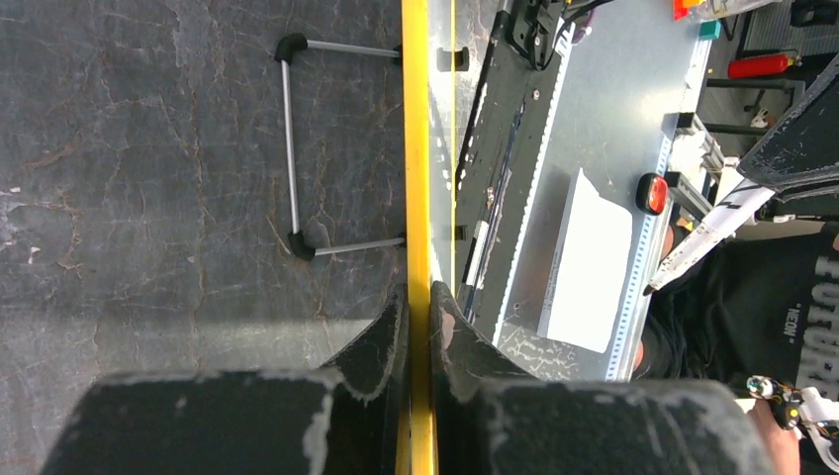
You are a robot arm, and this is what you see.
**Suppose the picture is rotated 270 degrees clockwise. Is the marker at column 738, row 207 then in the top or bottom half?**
top

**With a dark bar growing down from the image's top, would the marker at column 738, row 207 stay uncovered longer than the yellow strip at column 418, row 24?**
yes

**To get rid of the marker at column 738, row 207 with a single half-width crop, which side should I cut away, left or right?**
right

